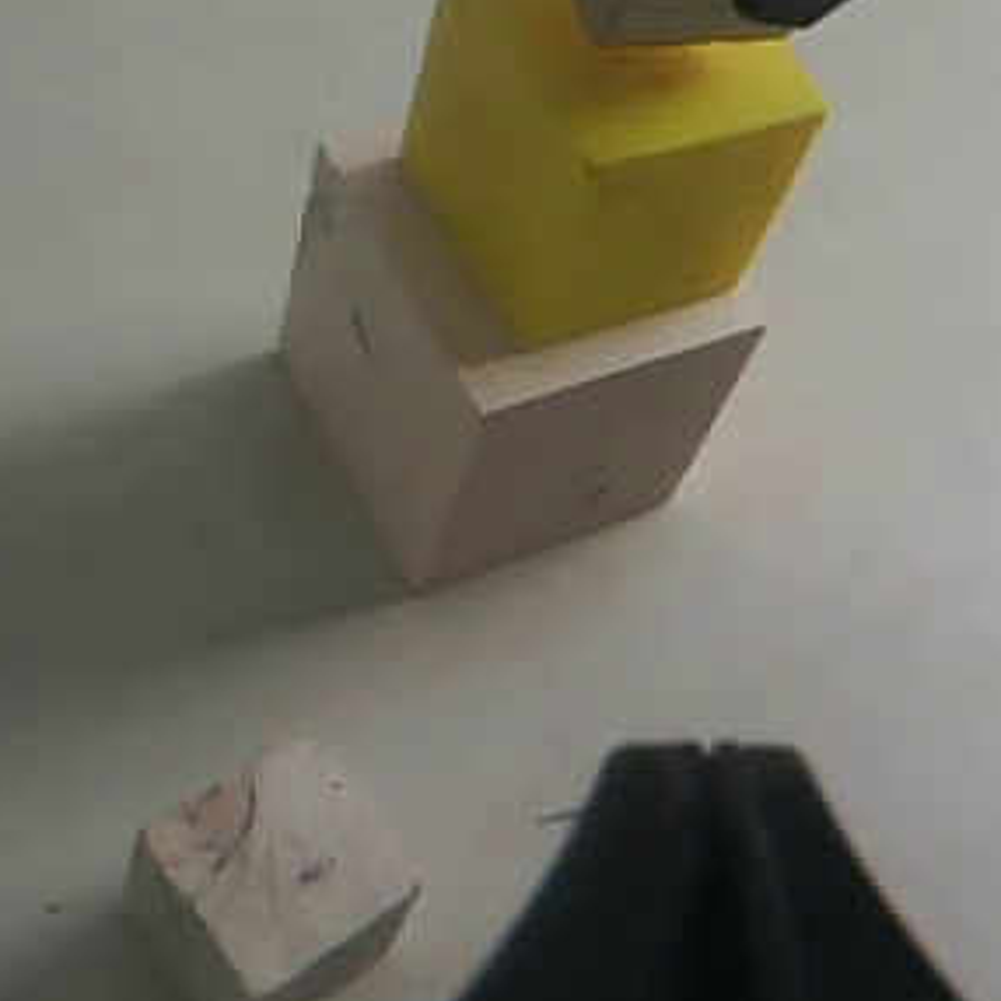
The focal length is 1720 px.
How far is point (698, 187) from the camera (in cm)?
35.1
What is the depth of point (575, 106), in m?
0.331
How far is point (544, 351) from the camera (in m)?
0.372
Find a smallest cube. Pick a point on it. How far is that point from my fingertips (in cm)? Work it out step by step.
Where the fingertips would meet: at (727, 875), depth: about 12.0 cm
Smallest cube: at (274, 887), depth: about 32.9 cm
Ahead = object depth - fingertip depth = 32.9 - 12.0 = 20.9 cm
Right of the fingertips: about -8.3 cm
Down from the fingertips: about 5.8 cm
Straight-line distance = sqrt(ahead^2 + right^2 + down^2) = sqrt(20.9^2 + (-8.3)^2 + 5.8^2) = 23.2 cm
